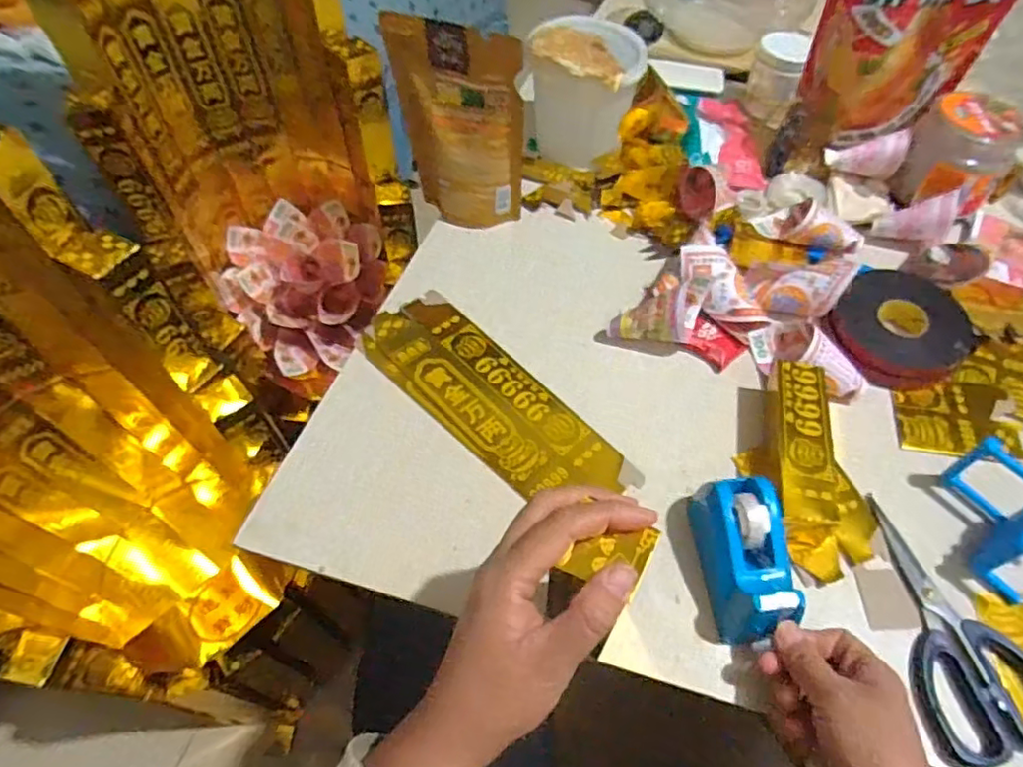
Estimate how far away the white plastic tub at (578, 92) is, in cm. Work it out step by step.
Edge pixels: (586, 16), (586, 169)
Real span ≈ 17.2 cm
Span in pixels = 169 - 16 = 153 px
Focal length ≈ 600 px
Depth = focal length * real span / span in pixels = 600 * 17.2 / 153 = 67.5 cm
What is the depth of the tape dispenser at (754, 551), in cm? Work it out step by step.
Edge pixels: (722, 479), (766, 642)
Real span ≈ 12.0 cm
Span in pixels = sqrt((766 - 722)^2 + (642 - 479)^2) = 169 px
Depth = focal length * real span / span in pixels = 600 * 12.0 / 169 = 42.6 cm
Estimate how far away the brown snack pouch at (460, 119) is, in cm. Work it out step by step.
Edge pixels: (456, 23), (456, 226)
Real span ≈ 19.4 cm
Span in pixels = 226 - 23 = 203 px
Depth = focal length * real span / span in pixels = 600 * 19.4 / 203 = 57.3 cm
